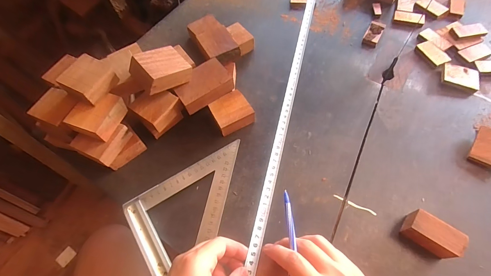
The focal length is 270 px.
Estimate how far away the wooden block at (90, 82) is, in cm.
37.2
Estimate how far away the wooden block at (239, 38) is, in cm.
50.6
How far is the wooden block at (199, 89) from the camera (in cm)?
42.3
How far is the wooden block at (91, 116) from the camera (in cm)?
37.3
